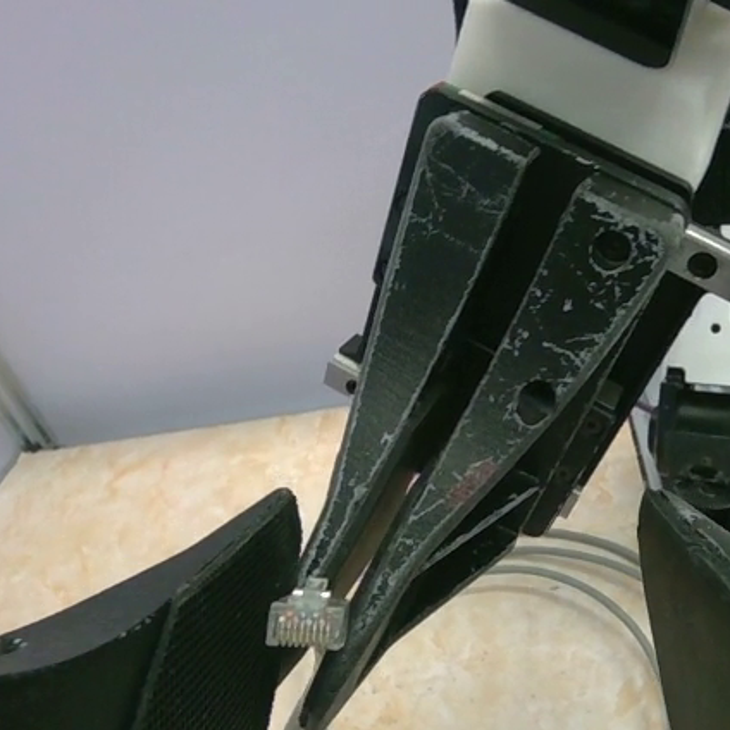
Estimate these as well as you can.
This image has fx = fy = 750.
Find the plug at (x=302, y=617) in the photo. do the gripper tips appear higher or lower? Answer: Higher.
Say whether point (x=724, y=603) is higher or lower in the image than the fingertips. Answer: Lower.
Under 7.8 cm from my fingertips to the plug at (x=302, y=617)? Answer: Yes.
